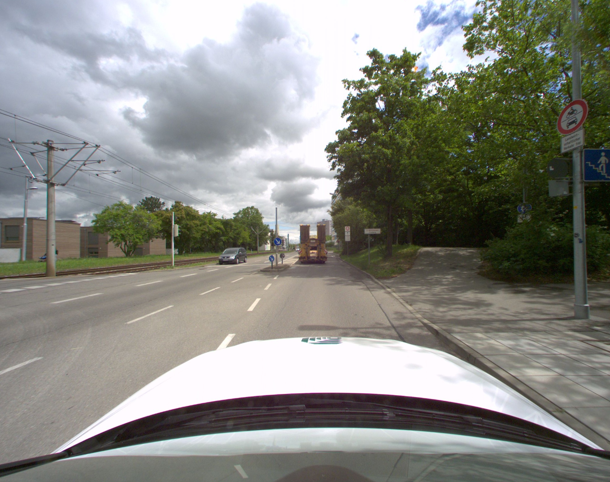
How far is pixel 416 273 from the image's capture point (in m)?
11.1

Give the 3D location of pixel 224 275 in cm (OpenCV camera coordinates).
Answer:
(-436, 187, 1369)

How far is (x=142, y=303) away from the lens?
7.16m

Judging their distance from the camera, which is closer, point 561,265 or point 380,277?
point 561,265

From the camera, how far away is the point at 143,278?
12861 mm

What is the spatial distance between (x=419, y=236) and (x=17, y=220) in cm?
5397

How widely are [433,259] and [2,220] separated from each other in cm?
5112

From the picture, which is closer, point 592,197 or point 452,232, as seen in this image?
point 592,197

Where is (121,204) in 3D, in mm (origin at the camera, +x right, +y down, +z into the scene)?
(-21893, -4297, 30714)

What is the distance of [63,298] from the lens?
816 centimetres

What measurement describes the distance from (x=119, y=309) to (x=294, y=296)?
449 centimetres

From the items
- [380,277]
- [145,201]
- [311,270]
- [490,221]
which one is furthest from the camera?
[145,201]

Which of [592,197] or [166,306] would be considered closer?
[166,306]

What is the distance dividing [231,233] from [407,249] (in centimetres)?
4970

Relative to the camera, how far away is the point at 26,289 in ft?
31.6

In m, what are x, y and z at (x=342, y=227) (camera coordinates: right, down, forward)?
(5.18, -1.71, 32.83)

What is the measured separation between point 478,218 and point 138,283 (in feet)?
82.7

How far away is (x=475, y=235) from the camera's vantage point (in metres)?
21.8

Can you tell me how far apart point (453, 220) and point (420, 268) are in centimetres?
1509

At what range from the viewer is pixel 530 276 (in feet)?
26.3

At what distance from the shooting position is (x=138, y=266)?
74.8 feet

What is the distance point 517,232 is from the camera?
26.0 feet

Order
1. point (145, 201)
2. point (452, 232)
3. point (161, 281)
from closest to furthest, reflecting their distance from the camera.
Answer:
point (161, 281) < point (452, 232) < point (145, 201)
